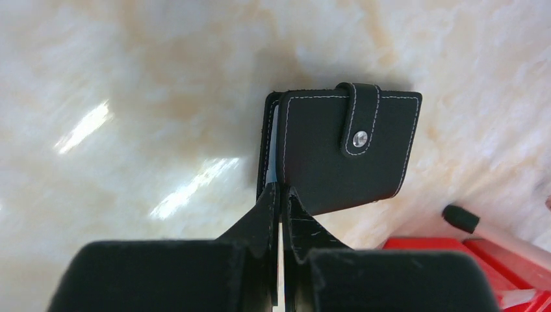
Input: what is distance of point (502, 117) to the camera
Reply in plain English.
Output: Relative to the camera, point (502, 117) sits at a depth of 23.2 cm.
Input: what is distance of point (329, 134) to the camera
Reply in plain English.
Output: Relative to the camera, point (329, 134) sits at a depth of 15.0 cm.
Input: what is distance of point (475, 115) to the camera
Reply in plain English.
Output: Relative to the camera, point (475, 115) sits at a depth of 21.8 cm.
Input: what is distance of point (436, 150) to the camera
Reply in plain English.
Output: Relative to the camera, point (436, 150) sits at a depth of 22.1 cm.
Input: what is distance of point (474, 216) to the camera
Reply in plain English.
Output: Relative to the camera, point (474, 216) sits at a depth of 24.9 cm.
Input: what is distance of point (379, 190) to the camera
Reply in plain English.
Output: Relative to the camera, point (379, 190) sits at a depth of 18.5 cm.
